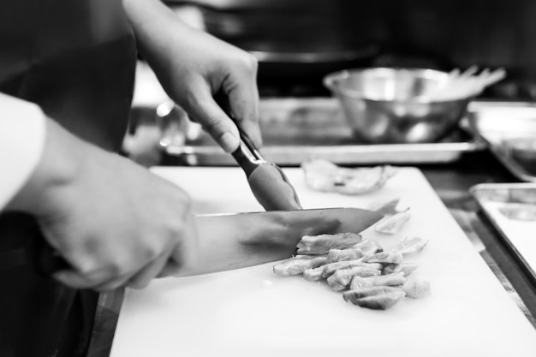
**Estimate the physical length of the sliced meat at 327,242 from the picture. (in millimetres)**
60mm

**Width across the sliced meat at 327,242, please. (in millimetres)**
17mm

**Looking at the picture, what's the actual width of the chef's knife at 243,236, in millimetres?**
47mm

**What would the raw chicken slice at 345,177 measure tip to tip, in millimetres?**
95mm

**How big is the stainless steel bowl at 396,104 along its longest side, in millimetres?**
181mm

